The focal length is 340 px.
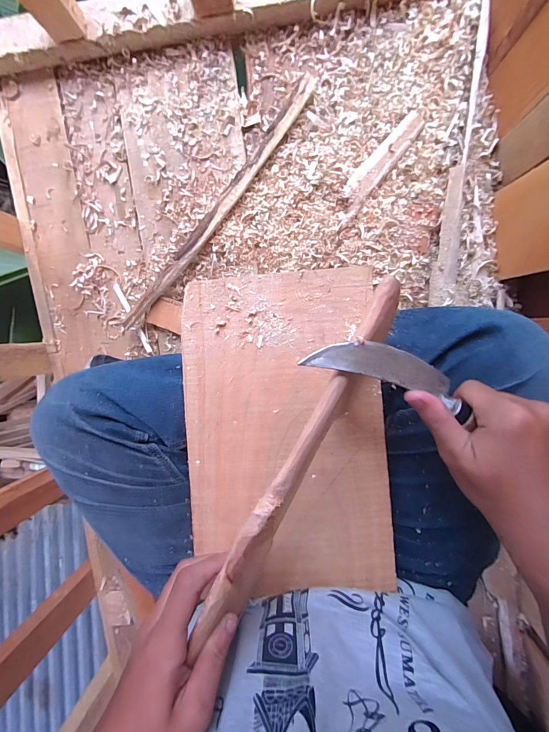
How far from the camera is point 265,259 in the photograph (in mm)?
504

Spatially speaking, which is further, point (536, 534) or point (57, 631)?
point (57, 631)

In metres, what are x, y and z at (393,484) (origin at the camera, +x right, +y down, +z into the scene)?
(0.126, 0.125, 0.354)

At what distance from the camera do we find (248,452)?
1.142ft

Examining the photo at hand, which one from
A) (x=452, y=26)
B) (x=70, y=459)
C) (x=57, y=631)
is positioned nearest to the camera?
(x=70, y=459)

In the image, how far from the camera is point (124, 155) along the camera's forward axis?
50.1cm

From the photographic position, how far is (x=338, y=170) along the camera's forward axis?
47.4 cm

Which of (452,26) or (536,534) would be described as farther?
(452,26)

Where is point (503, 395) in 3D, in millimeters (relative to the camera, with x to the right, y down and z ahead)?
(156, 20, 229)

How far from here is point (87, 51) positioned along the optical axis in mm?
460

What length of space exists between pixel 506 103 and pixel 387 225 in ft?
0.619

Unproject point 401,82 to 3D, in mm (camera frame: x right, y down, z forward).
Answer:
(170, -379, 449)

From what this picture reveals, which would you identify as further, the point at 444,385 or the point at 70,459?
the point at 70,459

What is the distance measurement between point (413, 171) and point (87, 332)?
0.548 metres

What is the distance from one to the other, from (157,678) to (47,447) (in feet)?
0.749

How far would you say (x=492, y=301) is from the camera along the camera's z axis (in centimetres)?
46.8

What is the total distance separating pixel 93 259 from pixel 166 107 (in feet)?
0.809

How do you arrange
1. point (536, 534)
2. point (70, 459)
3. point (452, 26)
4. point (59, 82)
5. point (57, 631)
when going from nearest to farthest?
point (536, 534), point (70, 459), point (452, 26), point (59, 82), point (57, 631)

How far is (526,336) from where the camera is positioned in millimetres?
303

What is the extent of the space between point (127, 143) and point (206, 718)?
64.6 centimetres

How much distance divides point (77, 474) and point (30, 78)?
567 millimetres

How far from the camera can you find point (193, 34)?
17.85 inches

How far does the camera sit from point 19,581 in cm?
156.4
